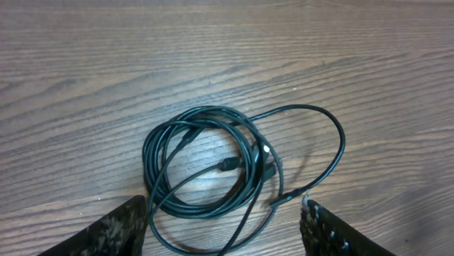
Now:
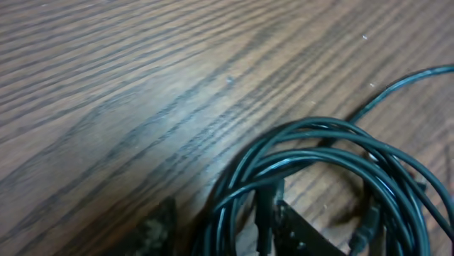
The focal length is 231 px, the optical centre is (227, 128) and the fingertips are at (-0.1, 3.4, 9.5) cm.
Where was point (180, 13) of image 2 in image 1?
[199, 46]
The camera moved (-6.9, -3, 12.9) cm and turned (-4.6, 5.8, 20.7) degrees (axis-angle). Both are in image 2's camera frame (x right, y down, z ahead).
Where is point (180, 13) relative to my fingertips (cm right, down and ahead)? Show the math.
Match in image 1: (199, 46)
Lens distortion: small
Without the rotation = (199, 46) rotated by (4.6, -5.8, -20.7) degrees = (142, 43)
Disparity in x = 142 - 180 = -38 px
Pixels from centre = 142 - 227 = -85 px
Depth = (focal length * move right - pixels from centre * move ahead) / disparity = (231 * (-6.9) - (-85) * 12.9) / (-38) = (-1593.9 - (-1096.5)) / (-38) = -497.4 / (-38) = 13.1 cm
Right of the camera = (x - centre x) * depth / focal length = (180 - 227) * 13.1 / 231 = -2.7 cm
Down from the camera = (y - centre y) * depth / focal length = (13 - 128) * 13.1 / 231 = -6.5 cm
Offset = (right, down, depth) - fingertips = (-2.7, -6.5, 13.1) - (-0.1, 3.4, 9.5) = (-2.6, -9.9, 3.6) cm
Between the fingers? no
